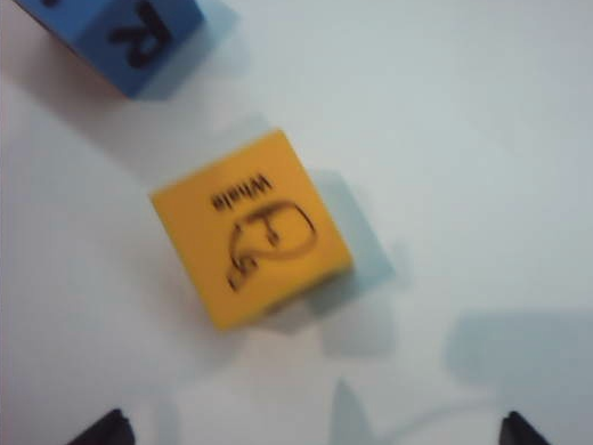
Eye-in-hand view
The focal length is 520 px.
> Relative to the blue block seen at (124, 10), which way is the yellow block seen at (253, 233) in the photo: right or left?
right
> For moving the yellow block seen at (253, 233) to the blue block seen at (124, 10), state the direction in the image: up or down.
up
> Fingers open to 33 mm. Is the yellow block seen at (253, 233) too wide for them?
Yes.
